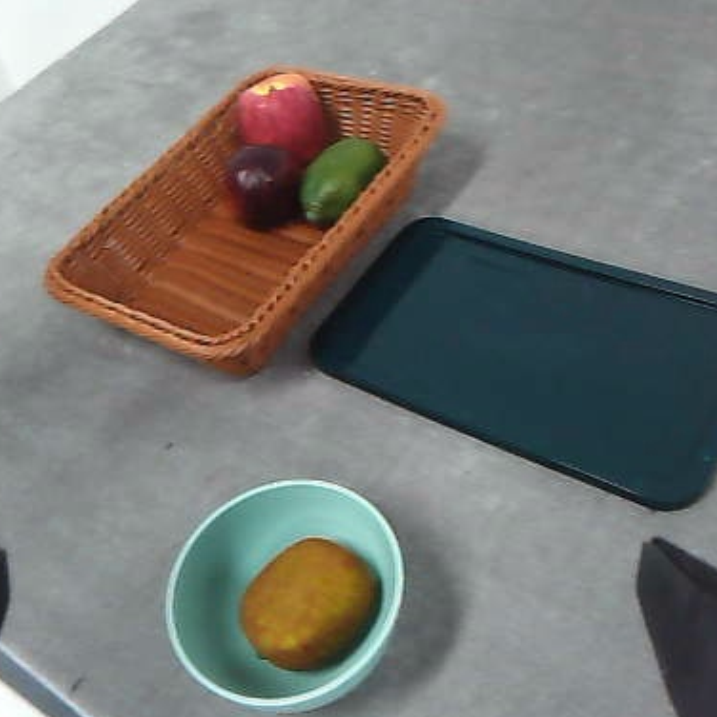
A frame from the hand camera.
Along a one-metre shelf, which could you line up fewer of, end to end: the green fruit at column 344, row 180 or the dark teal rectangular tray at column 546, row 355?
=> the dark teal rectangular tray
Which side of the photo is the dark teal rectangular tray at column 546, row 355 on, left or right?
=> right
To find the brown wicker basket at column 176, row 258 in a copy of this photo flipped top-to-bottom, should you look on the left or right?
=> left
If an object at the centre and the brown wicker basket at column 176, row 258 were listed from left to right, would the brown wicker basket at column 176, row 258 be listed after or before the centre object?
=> before
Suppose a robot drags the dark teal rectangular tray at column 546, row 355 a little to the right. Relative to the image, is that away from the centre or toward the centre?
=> away from the centre
